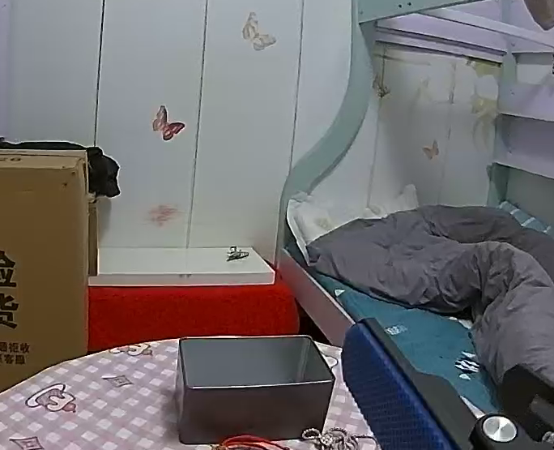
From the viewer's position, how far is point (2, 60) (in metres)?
1.515

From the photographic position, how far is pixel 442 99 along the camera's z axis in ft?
7.274

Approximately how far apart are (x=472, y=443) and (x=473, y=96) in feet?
8.121

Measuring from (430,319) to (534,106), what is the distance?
1.302m

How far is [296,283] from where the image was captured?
6.269 feet

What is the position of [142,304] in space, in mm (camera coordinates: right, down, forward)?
(-441, 270, 1626)

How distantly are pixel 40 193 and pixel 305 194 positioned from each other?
3.932 ft

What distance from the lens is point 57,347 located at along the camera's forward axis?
4.064 ft

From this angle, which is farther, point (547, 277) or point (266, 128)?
point (266, 128)

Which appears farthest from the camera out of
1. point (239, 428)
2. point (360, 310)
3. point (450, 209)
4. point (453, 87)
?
point (453, 87)

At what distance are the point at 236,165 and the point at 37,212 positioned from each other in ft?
3.247

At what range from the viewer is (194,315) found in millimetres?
1702

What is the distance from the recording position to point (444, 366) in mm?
1186

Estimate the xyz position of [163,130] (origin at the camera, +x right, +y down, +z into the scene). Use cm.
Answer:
(-43.1, -36.4, 186.0)

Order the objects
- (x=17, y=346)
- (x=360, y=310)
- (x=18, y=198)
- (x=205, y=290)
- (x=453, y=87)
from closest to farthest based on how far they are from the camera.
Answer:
(x=18, y=198)
(x=17, y=346)
(x=360, y=310)
(x=205, y=290)
(x=453, y=87)

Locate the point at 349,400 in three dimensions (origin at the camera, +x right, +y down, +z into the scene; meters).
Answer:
(0.090, 0.196, 0.541)

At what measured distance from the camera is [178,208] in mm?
1957

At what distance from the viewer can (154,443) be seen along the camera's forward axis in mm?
430

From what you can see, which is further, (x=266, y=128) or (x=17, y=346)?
(x=266, y=128)

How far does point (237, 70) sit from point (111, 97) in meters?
0.504

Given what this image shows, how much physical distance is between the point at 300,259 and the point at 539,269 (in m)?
0.938

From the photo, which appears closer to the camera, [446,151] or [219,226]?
[219,226]

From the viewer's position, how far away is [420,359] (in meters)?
1.217
